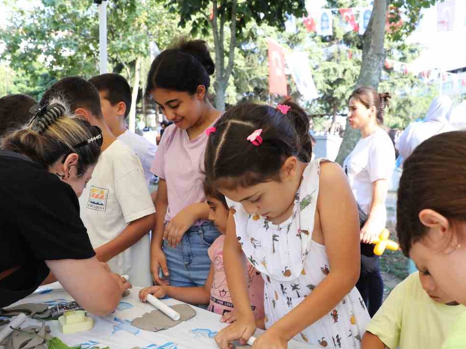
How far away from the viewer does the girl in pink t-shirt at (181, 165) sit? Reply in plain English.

The estimated depth of the girl in pink t-shirt at (181, 165) from the camera is 216.7 cm.

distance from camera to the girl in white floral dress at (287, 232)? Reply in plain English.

The z-distance from the camera to the girl in white floral dress at (287, 232) is 156.5 cm.

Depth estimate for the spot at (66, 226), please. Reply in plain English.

In this image, the depth of the spot at (66, 226) is roughly 130.3 cm.

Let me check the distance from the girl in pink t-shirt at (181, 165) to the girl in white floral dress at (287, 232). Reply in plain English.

Between the girl in pink t-shirt at (181, 165) and the girl in white floral dress at (287, 232), the distance is 74.1 cm.

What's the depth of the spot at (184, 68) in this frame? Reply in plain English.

The estimated depth of the spot at (184, 68) from the camera is 201.0 cm.

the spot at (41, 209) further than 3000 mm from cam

nope

